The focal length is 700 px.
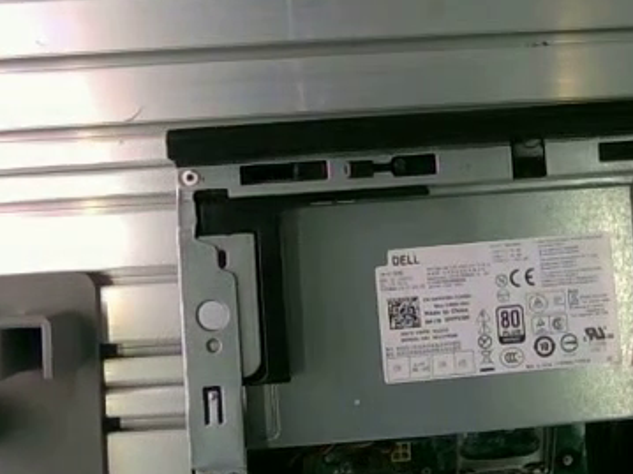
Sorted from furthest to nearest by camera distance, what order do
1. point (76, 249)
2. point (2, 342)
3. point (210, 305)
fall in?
1. point (76, 249)
2. point (2, 342)
3. point (210, 305)

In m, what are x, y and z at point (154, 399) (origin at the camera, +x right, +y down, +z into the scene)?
(-0.088, 0.088, 0.381)

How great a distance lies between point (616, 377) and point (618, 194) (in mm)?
59

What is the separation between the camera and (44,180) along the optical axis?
38.3 cm

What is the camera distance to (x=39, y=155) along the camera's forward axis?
38.3 centimetres

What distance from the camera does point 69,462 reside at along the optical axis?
14.77 inches

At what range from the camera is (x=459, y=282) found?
0.224 meters

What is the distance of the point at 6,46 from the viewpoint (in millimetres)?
384

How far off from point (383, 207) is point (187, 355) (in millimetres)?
76

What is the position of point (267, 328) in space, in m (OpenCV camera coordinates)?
(-0.015, 0.028, 0.211)

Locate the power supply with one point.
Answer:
(473,312)

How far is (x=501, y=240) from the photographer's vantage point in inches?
8.81

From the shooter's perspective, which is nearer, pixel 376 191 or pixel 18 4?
pixel 376 191

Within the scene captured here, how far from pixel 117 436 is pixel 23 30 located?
228 millimetres

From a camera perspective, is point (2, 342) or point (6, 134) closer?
point (2, 342)

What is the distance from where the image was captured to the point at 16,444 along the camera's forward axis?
37.5 cm

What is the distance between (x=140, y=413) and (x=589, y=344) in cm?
25.0

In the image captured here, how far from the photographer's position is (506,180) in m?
0.219
